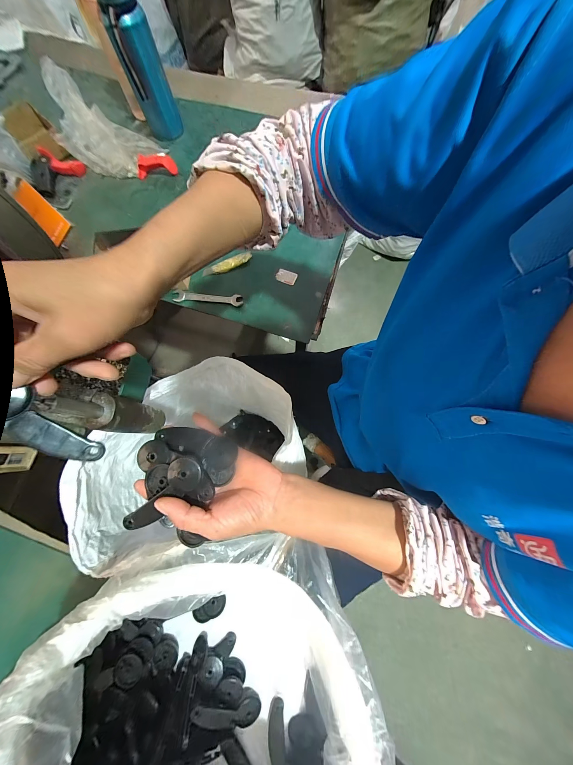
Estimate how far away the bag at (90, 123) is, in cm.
50.4
